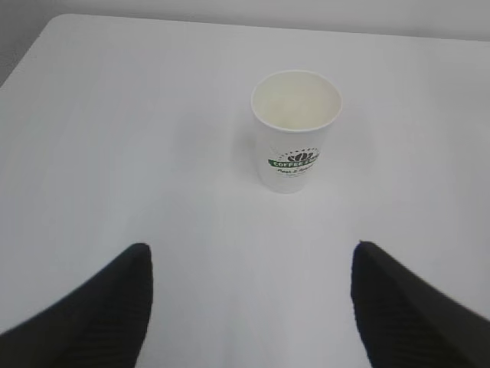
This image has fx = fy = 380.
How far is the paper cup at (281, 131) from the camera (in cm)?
40.9
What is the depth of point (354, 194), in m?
0.43
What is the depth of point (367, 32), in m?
0.67
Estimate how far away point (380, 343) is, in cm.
9.2
